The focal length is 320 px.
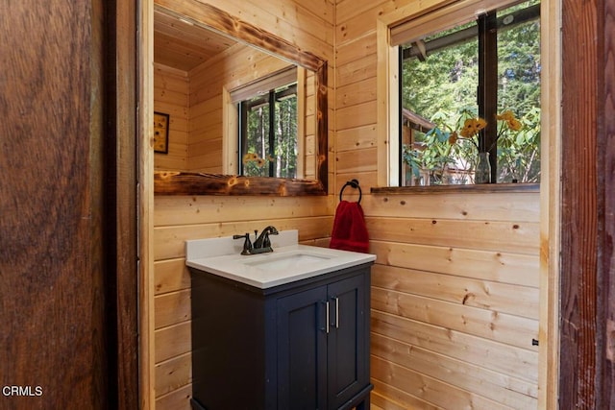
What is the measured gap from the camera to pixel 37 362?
1.24 ft

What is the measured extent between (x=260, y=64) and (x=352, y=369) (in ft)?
5.24

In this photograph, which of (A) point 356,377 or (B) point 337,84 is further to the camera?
(B) point 337,84

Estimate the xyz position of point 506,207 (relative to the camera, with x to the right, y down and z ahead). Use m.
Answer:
(0.89, 0.01, 1.42)

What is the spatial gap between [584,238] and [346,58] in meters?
1.90

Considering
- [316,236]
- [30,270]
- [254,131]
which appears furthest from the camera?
[316,236]

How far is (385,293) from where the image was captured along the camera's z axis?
1.83 metres

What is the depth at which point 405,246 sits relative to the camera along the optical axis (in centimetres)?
175

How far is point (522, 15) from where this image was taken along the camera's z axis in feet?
4.83

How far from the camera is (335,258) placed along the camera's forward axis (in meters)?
1.49

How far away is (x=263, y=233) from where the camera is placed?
163 centimetres

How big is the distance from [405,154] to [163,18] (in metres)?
1.39

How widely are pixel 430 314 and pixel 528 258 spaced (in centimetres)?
55

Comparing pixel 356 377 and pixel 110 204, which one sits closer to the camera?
pixel 110 204

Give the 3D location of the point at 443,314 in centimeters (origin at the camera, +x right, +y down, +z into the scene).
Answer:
(69, 56, 162)

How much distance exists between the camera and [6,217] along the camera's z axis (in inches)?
14.0

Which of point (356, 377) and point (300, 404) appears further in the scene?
point (356, 377)

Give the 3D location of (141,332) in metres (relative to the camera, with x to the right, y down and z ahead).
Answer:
(-0.25, 0.19, 0.48)

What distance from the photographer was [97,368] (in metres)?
0.43

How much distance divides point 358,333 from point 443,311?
18.6 inches

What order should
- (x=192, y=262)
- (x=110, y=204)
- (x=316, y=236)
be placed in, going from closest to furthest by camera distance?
1. (x=110, y=204)
2. (x=192, y=262)
3. (x=316, y=236)

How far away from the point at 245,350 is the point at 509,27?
186 centimetres

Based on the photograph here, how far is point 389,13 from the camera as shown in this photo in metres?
1.79
